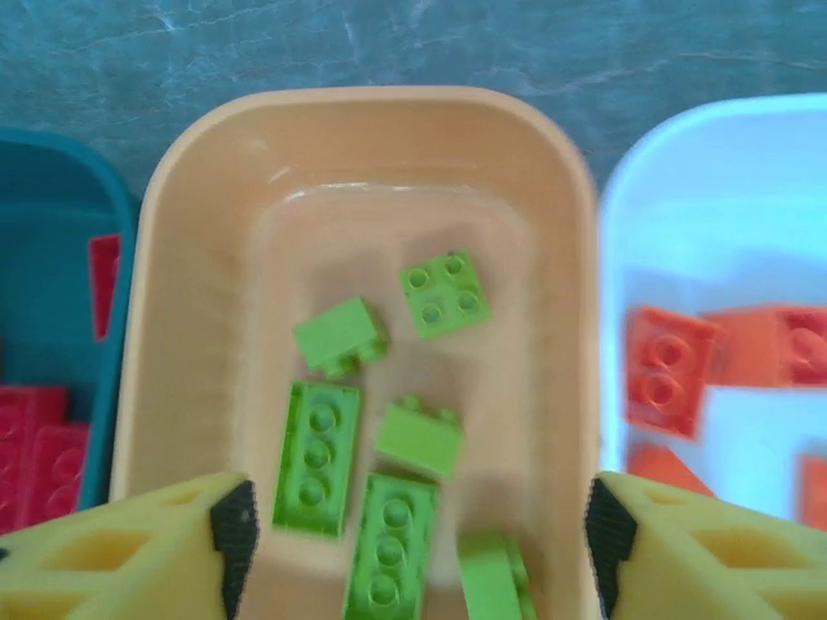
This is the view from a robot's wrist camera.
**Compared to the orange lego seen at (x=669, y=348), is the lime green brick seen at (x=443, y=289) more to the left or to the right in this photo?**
left

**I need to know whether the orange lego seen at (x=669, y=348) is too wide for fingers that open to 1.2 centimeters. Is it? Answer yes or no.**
yes

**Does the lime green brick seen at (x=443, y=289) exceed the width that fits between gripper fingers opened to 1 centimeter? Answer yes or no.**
yes

